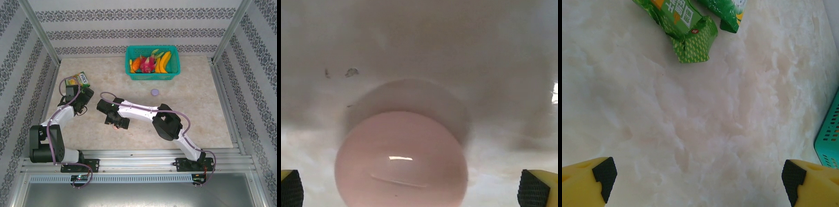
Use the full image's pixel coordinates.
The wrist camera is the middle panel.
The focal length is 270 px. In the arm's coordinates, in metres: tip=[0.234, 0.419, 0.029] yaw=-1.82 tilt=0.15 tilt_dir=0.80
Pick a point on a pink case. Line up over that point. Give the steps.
Pink case: at (401, 171)
Where the gripper would land: (411, 183)
Error right in the picture ~ -0.003 m
Error up in the picture ~ 0.004 m
Picture right, in the arm's axes = (cos(yaw), sin(yaw)) = (cos(-1.82), sin(-1.82)) = (-0.247, -0.969)
Picture up, in the arm's axes = (-sin(yaw), cos(yaw)) = (0.969, -0.247)
Move = error right * picture right + error up * picture up = -0.003 * (-0.247, -0.969) + 0.004 * (0.969, -0.247) = (0.005, 0.002) m
Goal = tip + move = (0.234, 0.419) + (0.005, 0.002) = (0.239, 0.421) m
Length of the move = sqrt(0.005**2 + 0.002**2) = 0.005 m
Lined up to begin with (within 0.02 m)? 0.005 < 0.02, so yes
